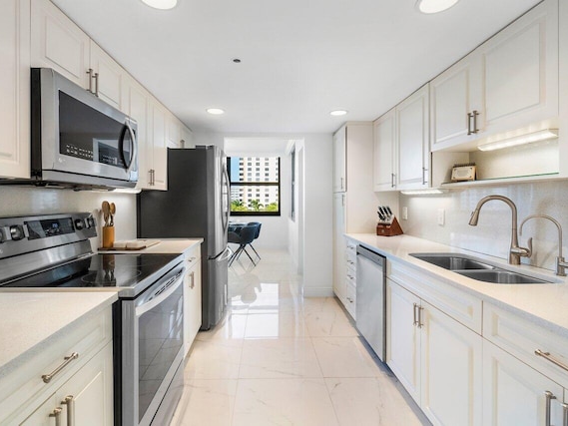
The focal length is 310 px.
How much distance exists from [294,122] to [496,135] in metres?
2.12

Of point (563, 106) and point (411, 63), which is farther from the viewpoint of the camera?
point (411, 63)

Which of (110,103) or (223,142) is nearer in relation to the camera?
(110,103)

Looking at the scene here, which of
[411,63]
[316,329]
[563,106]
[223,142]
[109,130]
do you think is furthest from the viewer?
[223,142]

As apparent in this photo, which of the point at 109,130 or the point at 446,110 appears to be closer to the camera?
the point at 109,130

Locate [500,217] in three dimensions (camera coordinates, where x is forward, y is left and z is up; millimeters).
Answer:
(2013, -1360, -31)

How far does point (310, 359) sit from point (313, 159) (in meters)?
2.45

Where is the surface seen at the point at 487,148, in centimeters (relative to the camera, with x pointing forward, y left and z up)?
(202, -129, 41)

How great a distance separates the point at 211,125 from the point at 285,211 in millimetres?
4732

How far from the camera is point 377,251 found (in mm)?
2411

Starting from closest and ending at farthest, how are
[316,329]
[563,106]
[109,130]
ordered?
[563,106] → [109,130] → [316,329]

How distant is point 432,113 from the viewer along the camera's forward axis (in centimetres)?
231

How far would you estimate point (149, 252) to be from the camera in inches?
84.8

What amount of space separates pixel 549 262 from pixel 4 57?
101 inches

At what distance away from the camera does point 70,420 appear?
36.7 inches

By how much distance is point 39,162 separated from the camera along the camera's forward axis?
124 cm

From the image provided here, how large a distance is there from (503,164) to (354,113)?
4.92 ft

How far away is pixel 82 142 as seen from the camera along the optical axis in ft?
4.72

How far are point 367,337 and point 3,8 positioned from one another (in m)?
2.89

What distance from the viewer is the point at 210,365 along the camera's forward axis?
7.86ft

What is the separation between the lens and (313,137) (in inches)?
160

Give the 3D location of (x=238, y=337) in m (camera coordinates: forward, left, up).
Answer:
(2.88, 0.42, -1.15)

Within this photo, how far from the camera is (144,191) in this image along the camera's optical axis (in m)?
2.94
